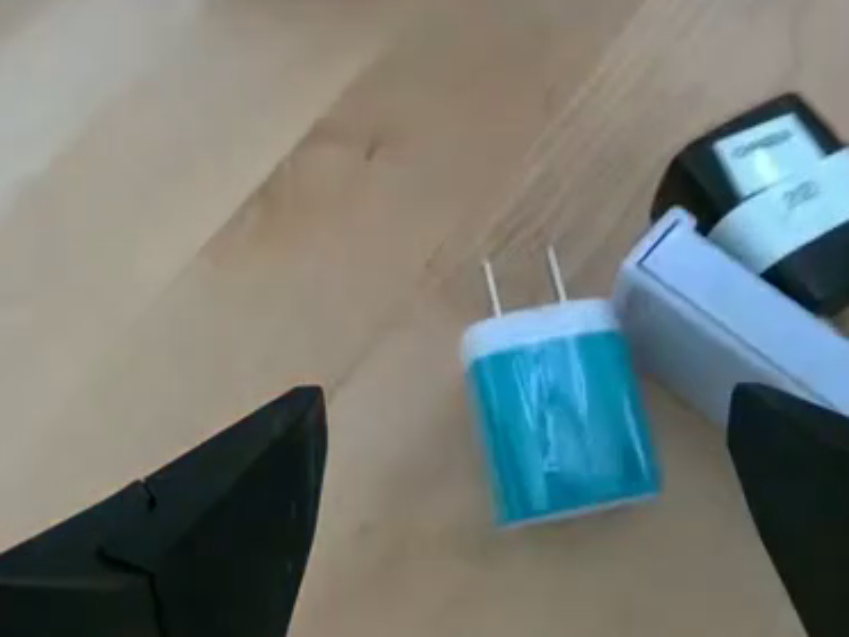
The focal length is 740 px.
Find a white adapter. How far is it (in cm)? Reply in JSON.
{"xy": [720, 333], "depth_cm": 12.7}
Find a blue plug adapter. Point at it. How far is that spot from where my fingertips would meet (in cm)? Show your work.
Where the fingertips would meet: at (525, 410), depth: about 11.0 cm
Blue plug adapter: at (545, 353), depth: about 12.6 cm
Ahead = object depth - fingertip depth = 12.6 - 11.0 = 1.6 cm
Right of the fingertips: about 0.5 cm
Down from the fingertips: about -0.7 cm
Straight-line distance = sqrt(ahead^2 + right^2 + down^2) = sqrt(1.6^2 + 0.5^2 + (-0.7)^2) = 1.8 cm
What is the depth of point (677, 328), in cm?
13.3
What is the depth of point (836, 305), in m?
0.13
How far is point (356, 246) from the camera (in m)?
0.17
